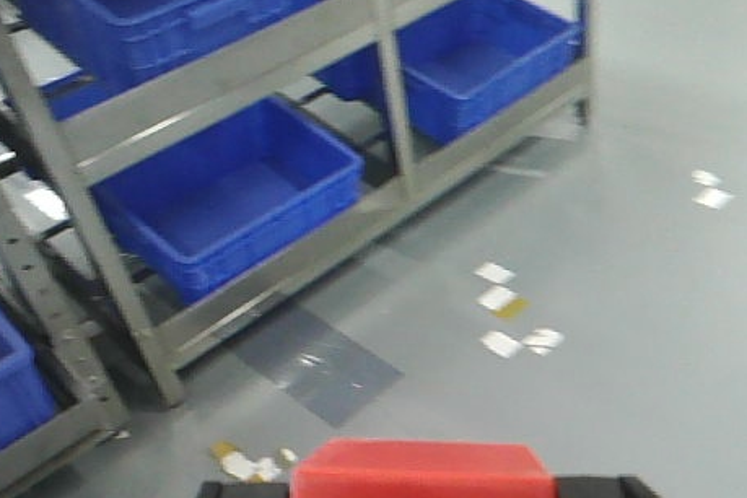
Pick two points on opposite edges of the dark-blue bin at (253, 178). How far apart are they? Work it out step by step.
True span ≈ 43.7 cm
Endpoints: (132, 251), (328, 135)
Apparent span = √((328 − 132)² + (251 − 135)²) = 228 px
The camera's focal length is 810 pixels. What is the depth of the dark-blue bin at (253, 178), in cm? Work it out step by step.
Depth = focal length × true span / apparent span = 810 × 43.7 / 228 = 155.2 cm
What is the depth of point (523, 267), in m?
1.65
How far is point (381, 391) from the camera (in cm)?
147.0
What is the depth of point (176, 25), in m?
1.28
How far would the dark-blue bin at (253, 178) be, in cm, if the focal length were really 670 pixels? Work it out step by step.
Depth = focal length × true span / apparent span = 670 × 43.7 / 228 = 128.4 cm
